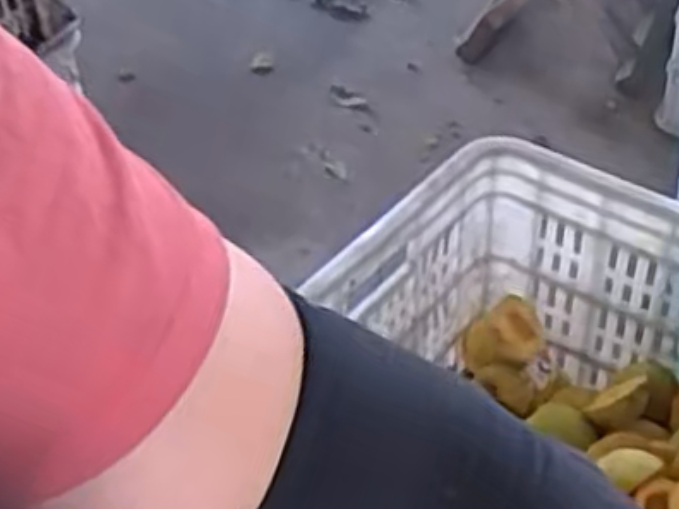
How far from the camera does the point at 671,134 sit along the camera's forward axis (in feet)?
4.816

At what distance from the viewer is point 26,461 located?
244mm

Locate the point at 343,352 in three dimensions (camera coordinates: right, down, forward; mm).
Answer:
(2, 28, 321)

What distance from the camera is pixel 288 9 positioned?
1.823 meters

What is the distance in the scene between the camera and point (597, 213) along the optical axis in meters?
0.909

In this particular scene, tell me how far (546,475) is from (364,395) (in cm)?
5.8

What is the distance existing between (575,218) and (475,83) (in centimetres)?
72.0

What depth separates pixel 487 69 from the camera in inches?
64.58

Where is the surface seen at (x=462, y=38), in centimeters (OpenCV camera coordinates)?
(19.0, -33.4, 168.1)

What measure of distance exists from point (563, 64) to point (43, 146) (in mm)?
1426

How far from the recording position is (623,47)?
1614 millimetres

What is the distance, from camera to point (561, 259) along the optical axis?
0.969 meters

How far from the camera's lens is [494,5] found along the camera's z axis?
5.499ft

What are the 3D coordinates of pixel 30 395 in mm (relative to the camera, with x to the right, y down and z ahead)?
(-63, 29, 237)

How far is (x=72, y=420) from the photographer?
0.240 metres

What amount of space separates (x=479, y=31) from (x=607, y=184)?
0.833m
